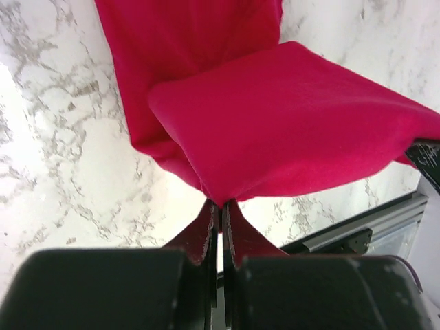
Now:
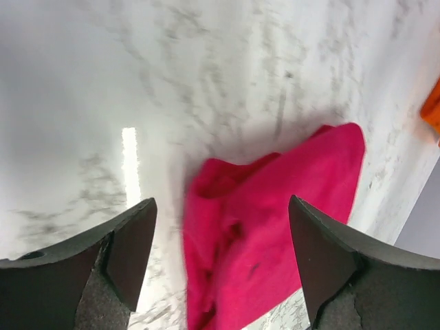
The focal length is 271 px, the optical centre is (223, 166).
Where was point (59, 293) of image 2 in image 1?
on the gripper
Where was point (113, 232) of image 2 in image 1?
on the gripper
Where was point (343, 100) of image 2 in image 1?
out of view
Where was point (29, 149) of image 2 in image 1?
out of view
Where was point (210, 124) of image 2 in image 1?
out of view
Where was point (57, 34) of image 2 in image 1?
out of view
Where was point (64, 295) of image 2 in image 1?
on the gripper
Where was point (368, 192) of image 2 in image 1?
[360, 25]
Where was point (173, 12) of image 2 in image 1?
out of view
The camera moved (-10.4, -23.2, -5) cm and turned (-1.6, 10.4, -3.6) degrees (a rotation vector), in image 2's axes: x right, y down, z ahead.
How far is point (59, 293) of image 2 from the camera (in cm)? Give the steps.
In image 1: it moves with the camera, so can't triangulate
Depth by eye ≈ 6.2 cm
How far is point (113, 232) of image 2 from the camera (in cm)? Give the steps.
In image 1: it moves with the camera, so can't triangulate
Depth by eye ≈ 9.2 cm
